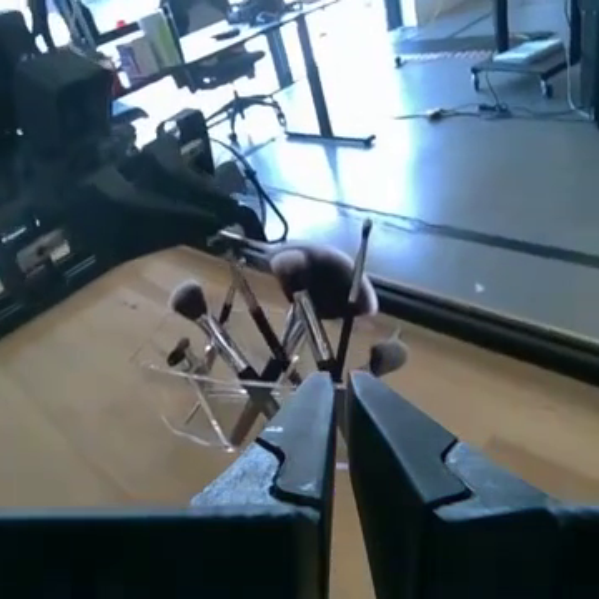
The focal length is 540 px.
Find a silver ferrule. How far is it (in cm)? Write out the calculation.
Pixel: (222, 340)
Endpoints: (204, 316), (241, 369)
Span in pixels = √((241 − 204)² + (369 − 316)²) = 65 px
Real span ≈ 4.2 cm
Distance = focal length × real span / span in pixels = 540 × 4.2 / 65 = 34.9 cm
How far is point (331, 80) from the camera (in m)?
3.977
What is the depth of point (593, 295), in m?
1.628
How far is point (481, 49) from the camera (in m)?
3.851
